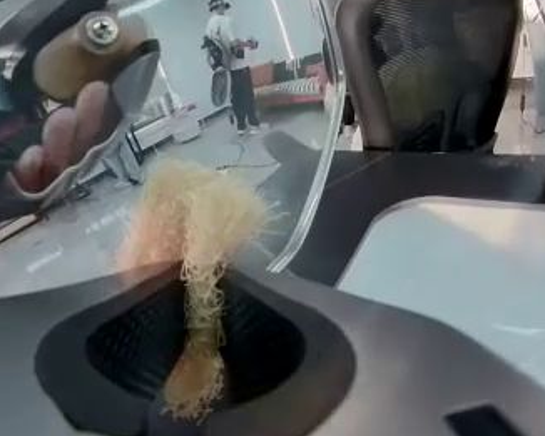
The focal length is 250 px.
Determine whether the point at [71, 59] is positioned at a distance of less than 14 cm from the camera.
yes
Guess how far the point at [223, 336] is from the lens.
11.1 cm
Depth estimate for the point at [112, 294], please.
7.2 cm
Determine whether the point at [422, 191] is positioned at a distance of less than 17 cm from the camera.
no
quick q: the point at [178, 353] under 14 cm from the cam?
yes
Find the distance between the point at [348, 74] and the point at [71, 59].
33.4 cm
What distance separates the point at [348, 74] from the camera?
31.0 cm
